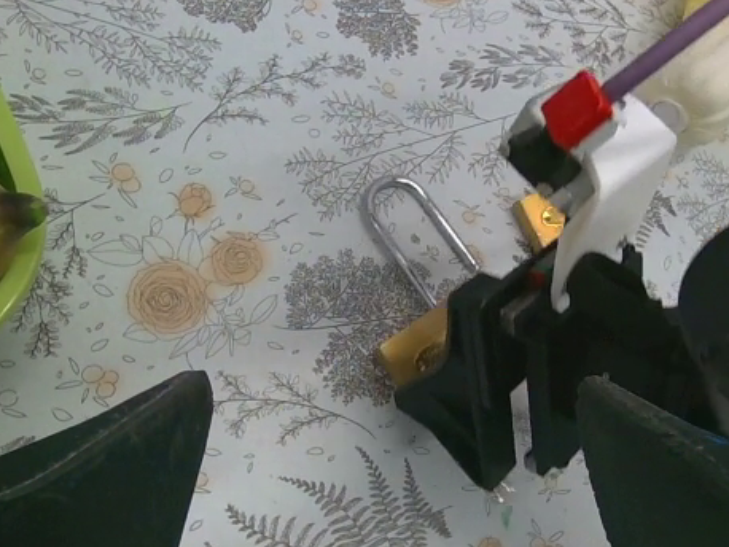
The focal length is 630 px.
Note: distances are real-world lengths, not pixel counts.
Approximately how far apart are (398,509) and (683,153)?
34.5cm

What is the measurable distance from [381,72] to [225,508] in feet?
0.904

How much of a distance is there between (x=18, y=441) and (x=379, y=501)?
17.5 centimetres

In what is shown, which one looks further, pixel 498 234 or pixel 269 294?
pixel 498 234

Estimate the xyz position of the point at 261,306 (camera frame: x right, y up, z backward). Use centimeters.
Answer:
(-5.4, -1.8, -33.7)

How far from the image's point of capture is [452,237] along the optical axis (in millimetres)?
383

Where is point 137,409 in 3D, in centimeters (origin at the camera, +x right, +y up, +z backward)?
(-4.2, -2.5, -11.6)

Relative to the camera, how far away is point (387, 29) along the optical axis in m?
0.418

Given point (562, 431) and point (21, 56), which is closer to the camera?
point (562, 431)

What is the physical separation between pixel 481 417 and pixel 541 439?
2.7cm

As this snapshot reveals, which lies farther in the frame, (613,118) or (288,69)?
(288,69)

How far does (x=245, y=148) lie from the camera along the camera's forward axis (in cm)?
36.3

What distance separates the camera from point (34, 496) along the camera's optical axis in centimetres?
8.0

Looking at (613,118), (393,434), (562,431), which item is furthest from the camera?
(393,434)

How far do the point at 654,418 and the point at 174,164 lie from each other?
29.7cm

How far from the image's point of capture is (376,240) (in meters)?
0.369

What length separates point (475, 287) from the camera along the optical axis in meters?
0.235

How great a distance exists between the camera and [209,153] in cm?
35.5

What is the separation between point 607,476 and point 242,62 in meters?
0.328

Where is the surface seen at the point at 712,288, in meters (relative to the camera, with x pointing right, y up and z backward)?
(0.086, -0.004, -0.149)

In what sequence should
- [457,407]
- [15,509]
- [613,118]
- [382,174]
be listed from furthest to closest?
1. [382,174]
2. [457,407]
3. [613,118]
4. [15,509]

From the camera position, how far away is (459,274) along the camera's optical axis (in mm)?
379

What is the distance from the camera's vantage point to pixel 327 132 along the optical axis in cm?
38.1
